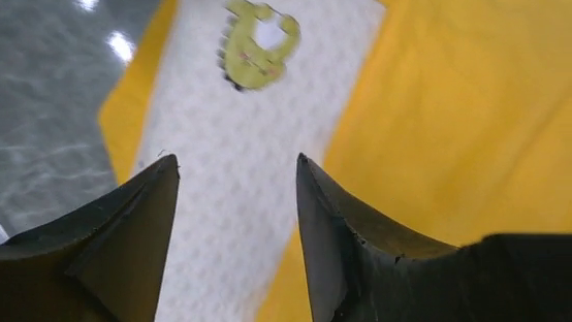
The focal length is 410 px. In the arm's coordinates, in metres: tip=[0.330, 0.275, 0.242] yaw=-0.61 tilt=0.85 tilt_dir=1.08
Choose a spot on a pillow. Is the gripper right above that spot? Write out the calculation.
Pillow: at (252, 138)
Going straight down, the gripper lands at: (268, 137)
Gap right in the image ≈ -0.012 m
Gap up in the image ≈ -0.001 m
Image right, in the arm's axes = (cos(yaw), sin(yaw)) = (cos(-0.61), sin(-0.61)) = (0.820, -0.573)
Image up, in the arm's axes = (-sin(yaw), cos(yaw)) = (0.573, 0.820)
Move = gap right × image right + gap up × image up = -0.012 × (0.820, -0.573) + (-0.001) × (0.573, 0.820) = (-0.010, 0.006) m
Goal = tip + move = (0.330, 0.275) + (-0.010, 0.006) = (0.320, 0.281) m
Distance to move = √((-0.010)² + 0.006²) = 0.012 m
Lined up (within 0.02 m)? 0.012 < 0.02, so yes
